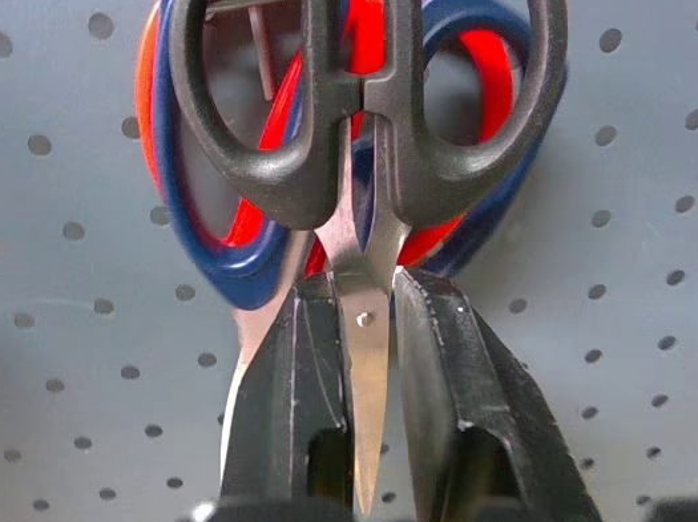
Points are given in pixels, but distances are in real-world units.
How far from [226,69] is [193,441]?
0.126 m

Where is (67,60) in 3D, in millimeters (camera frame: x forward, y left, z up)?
(124, 70, 50)

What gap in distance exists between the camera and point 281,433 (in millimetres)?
63

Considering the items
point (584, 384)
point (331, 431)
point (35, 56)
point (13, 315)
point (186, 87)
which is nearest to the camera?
point (331, 431)

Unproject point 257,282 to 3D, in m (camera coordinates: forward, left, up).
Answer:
(0.125, 0.022, -0.005)

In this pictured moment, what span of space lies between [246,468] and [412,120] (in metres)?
0.056

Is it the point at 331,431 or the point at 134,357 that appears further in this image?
the point at 134,357

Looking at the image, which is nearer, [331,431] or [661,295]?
[331,431]

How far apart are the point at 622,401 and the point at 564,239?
0.247 ft

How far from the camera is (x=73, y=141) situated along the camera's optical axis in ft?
0.433

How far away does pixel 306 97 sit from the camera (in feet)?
0.275

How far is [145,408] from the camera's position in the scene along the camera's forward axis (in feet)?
0.566

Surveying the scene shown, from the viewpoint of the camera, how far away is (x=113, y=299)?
153 mm

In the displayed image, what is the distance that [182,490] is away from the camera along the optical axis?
0.192 m

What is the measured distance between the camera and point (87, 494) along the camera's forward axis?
0.187 metres

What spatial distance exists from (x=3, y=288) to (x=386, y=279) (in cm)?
11.6

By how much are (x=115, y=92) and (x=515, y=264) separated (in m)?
0.123

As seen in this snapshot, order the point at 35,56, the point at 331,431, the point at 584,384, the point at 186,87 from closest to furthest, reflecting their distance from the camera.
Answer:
the point at 331,431
the point at 186,87
the point at 35,56
the point at 584,384

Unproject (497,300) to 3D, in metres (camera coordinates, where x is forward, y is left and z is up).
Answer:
(0.166, -0.046, -0.012)

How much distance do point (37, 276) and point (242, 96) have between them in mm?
81

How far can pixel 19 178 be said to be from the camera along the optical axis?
13.4 cm

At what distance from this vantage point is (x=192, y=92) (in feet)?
0.285
